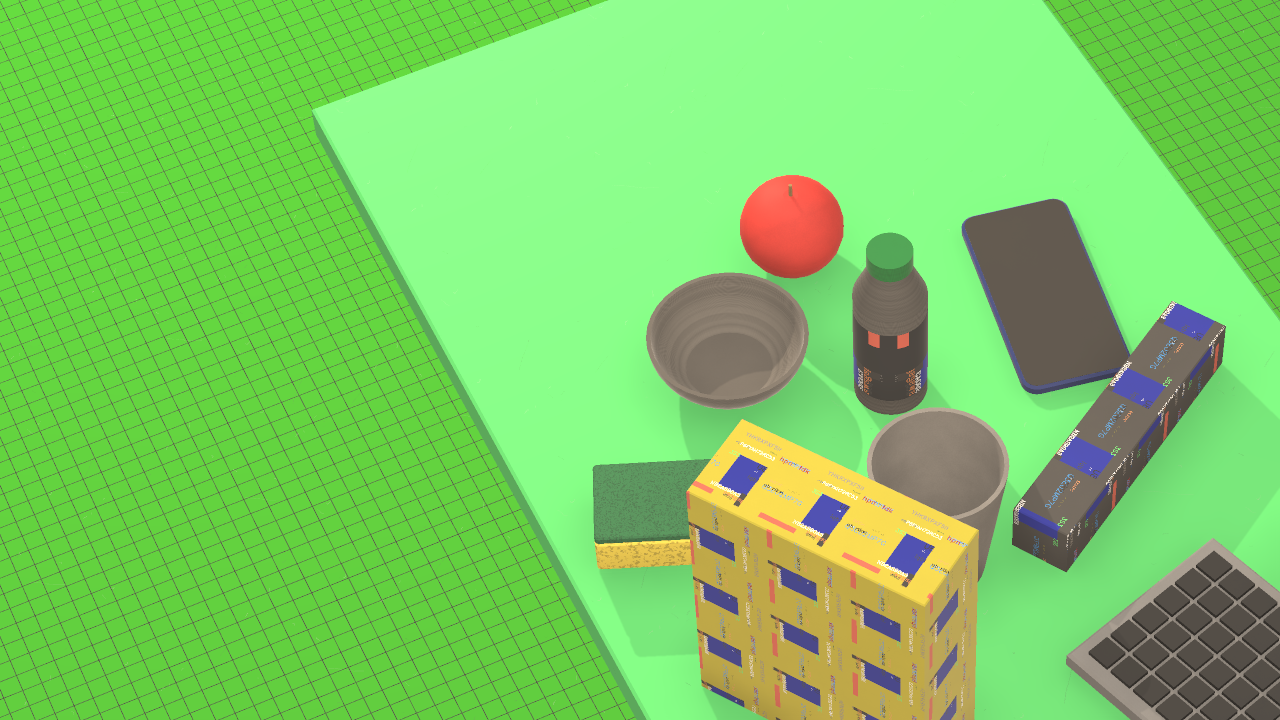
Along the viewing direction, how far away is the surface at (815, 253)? 249 cm.
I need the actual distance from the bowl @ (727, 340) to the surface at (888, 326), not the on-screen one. 15 cm.
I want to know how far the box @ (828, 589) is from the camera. 216 cm.
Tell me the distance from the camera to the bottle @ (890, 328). 238 cm.
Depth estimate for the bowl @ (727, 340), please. 250 cm.
